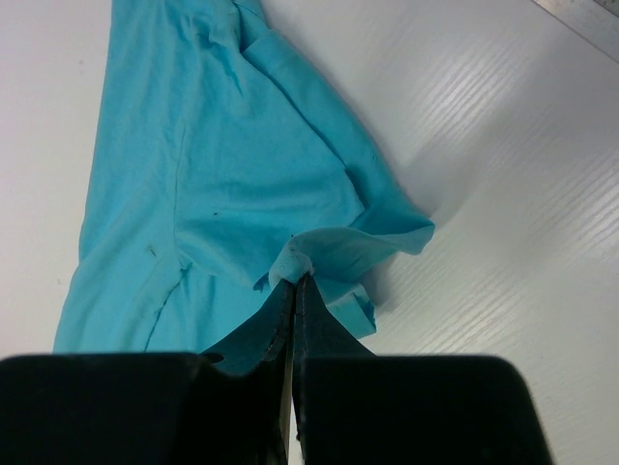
I want to know how far the point at (482, 261) is from the camera.
=> I'd say 24.1 cm.
I want to know how far the point at (333, 368) is from the camera.
=> I'd say 3.3 cm.
I want to know how far the point at (355, 321) is from the camera.
=> I'd say 25.6 cm.
I want to know how far the point at (39, 132) is from the camera.
=> I'd say 36.9 cm.
I want to know how far the point at (495, 204) is from the camera.
=> I'd say 22.9 cm.
I want to know how far the point at (527, 288) is from the camera.
=> I'd say 23.4 cm.
In this picture, how far from the camera is the point at (111, 143)?
=> Roughly 32.4 cm from the viewpoint.
